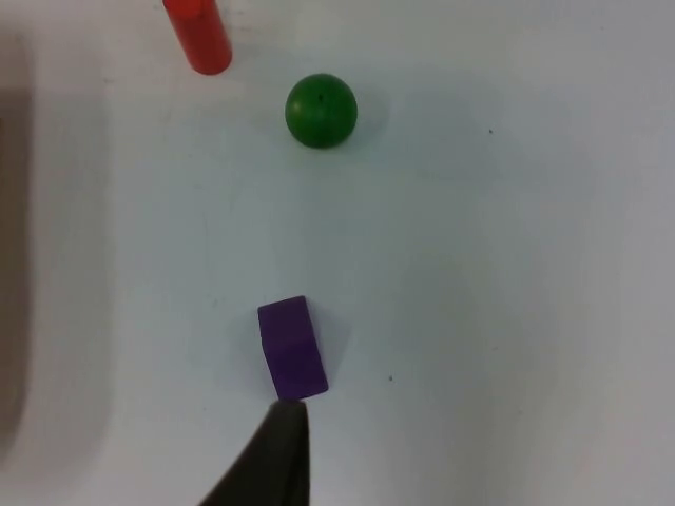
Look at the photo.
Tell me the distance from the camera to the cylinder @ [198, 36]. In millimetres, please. ~387 millimeters.
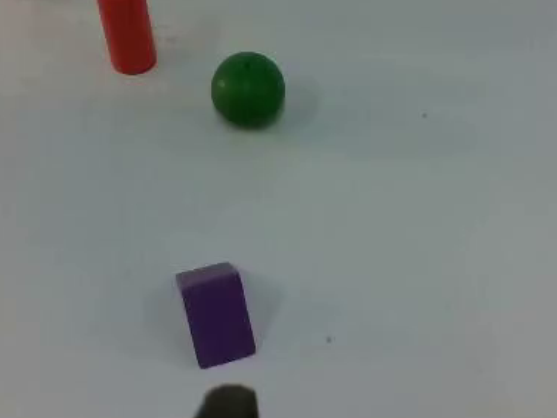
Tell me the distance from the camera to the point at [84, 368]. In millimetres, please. ~437 millimeters.
